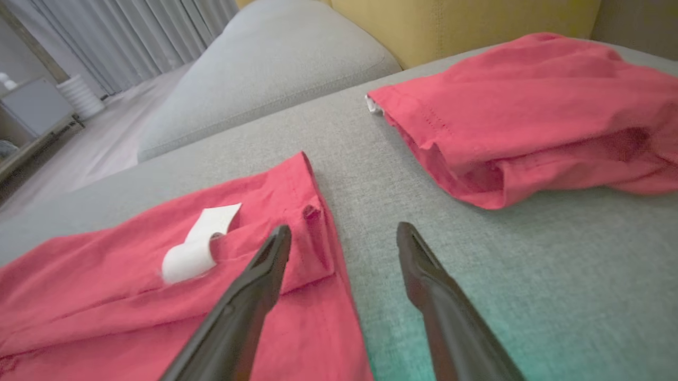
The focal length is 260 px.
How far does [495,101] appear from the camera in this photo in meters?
0.132

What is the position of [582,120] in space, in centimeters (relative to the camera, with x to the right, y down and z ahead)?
(10.6, -4.0, 11.0)

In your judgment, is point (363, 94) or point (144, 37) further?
point (144, 37)

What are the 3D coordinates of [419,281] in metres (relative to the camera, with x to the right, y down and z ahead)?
(0.024, 0.021, 0.078)

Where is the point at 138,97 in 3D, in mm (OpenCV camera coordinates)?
(-1982, -1125, 2507)

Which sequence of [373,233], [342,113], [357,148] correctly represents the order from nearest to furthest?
1. [373,233]
2. [357,148]
3. [342,113]

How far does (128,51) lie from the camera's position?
2.838 meters

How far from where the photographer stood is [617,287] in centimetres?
9.9

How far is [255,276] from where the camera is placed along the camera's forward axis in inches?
3.21

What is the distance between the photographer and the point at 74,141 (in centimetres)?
209.6

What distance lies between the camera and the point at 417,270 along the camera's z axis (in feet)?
0.262

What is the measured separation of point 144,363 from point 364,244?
0.407 ft

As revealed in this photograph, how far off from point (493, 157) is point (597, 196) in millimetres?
61

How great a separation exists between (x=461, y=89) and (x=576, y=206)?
0.084 m

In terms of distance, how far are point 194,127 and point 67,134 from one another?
308.7 centimetres

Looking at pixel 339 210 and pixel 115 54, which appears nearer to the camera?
pixel 339 210

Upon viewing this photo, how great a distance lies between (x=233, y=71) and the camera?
56.8 cm

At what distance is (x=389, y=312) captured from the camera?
0.375 feet

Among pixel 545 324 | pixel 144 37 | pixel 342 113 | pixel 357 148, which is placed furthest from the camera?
pixel 144 37

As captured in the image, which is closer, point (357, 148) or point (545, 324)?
point (545, 324)

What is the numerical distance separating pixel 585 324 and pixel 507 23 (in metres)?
0.467

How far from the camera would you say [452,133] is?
0.131 m

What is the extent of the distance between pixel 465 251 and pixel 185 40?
3831 mm
